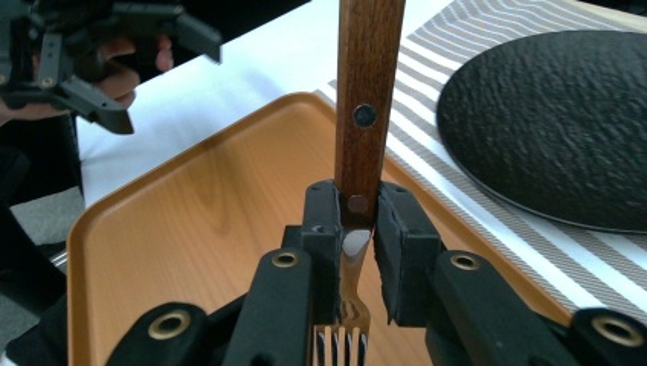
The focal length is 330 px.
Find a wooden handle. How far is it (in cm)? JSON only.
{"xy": [370, 17], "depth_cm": 7.1}
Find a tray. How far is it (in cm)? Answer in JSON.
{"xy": [170, 241], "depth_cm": 27.7}
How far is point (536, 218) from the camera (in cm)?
22.1
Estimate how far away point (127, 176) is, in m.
0.352
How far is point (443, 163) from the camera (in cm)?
26.6
